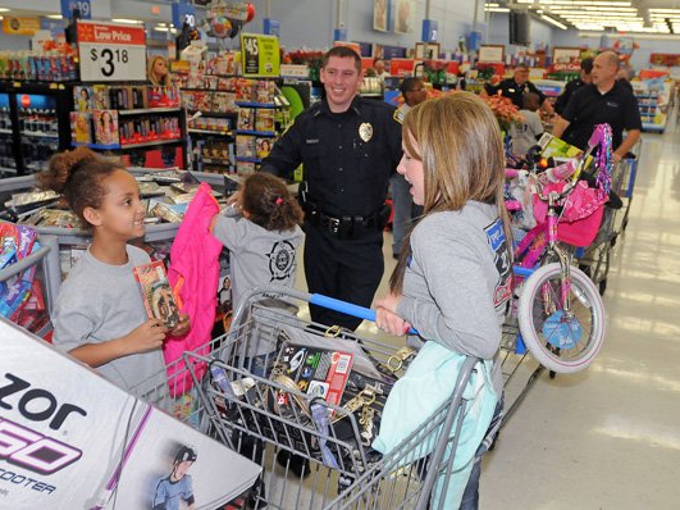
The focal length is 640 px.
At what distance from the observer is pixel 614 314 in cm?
498

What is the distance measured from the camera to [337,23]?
56.5 feet

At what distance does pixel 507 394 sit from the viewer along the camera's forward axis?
3.70 meters

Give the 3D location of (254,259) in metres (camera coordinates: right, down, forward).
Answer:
(-0.37, 0.02, 2.73)

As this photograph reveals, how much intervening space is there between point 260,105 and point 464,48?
1452cm

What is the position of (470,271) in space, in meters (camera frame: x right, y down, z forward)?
(0.28, 0.03, 1.38)

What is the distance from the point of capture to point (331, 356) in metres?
1.55

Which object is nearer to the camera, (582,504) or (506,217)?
(506,217)

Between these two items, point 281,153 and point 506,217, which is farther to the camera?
point 281,153

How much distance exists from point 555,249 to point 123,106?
489 cm

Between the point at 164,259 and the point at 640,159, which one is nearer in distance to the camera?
the point at 164,259

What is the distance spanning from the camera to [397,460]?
53.6 inches

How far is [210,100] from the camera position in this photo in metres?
9.29

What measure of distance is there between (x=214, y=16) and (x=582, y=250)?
8.18 meters

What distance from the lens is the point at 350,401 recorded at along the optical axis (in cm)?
150

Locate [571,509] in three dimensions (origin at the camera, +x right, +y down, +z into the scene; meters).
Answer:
(1.00, 1.09, 2.73)

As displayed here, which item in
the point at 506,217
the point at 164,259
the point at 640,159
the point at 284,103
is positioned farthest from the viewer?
the point at 640,159

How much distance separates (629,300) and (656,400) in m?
1.77

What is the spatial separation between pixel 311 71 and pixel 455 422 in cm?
952

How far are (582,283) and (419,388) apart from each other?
1.92 m

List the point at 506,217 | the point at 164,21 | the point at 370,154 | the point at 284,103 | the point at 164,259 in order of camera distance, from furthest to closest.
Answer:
the point at 164,21 > the point at 284,103 > the point at 370,154 > the point at 164,259 > the point at 506,217

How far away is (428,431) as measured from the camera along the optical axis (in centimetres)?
143

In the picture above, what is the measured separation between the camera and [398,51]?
20.3 meters
